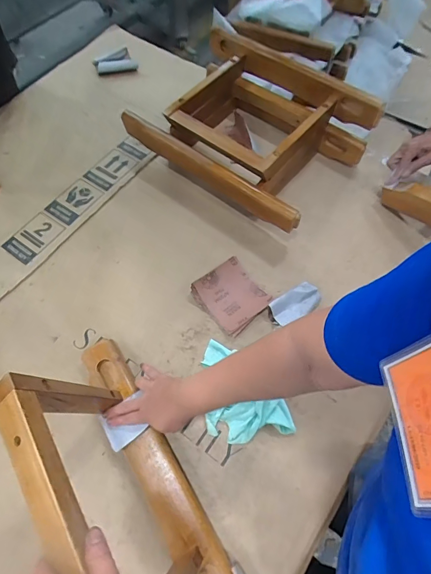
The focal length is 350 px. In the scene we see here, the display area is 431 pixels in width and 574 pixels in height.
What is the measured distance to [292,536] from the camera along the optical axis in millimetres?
566

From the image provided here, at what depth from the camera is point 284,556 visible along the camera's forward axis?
1.819 feet

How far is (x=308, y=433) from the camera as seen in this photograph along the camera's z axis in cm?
61.9

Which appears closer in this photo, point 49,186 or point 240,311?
point 240,311

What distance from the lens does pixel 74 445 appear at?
604 mm

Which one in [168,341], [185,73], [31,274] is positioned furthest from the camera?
[185,73]

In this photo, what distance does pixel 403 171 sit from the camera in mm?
746

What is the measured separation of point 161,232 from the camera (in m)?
0.806

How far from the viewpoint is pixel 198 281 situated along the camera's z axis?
0.722 meters

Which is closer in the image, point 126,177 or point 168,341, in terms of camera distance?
point 168,341

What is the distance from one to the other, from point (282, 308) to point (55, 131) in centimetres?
79.1

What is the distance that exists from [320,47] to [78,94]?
0.838m

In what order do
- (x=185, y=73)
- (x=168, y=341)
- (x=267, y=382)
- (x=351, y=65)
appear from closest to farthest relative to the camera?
(x=267, y=382) < (x=168, y=341) < (x=185, y=73) < (x=351, y=65)

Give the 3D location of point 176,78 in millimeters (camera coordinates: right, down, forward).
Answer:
(-114, -613, 1026)

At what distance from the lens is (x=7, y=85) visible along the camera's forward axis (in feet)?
3.471

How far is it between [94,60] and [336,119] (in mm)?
782

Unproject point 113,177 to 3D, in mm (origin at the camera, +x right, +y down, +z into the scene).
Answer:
(-265, -285, 909)

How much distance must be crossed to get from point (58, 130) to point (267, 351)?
0.907m

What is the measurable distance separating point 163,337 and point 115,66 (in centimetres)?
90.7

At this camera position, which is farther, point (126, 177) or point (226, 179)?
point (126, 177)

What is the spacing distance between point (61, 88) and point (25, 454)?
1111 mm

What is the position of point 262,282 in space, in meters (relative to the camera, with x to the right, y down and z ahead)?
(0.100, -0.009, 0.741)

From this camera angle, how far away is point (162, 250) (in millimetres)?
790
